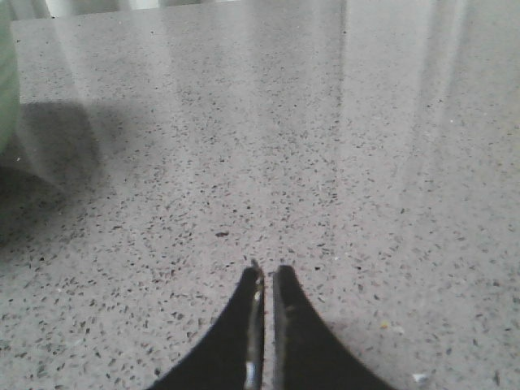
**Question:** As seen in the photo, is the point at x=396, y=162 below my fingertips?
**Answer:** no

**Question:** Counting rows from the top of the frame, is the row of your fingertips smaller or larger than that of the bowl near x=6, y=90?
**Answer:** larger

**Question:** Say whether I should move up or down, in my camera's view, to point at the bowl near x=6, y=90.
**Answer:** up

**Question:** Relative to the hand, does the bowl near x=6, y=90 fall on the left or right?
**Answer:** left

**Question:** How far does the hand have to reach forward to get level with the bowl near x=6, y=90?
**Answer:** 10.8 cm

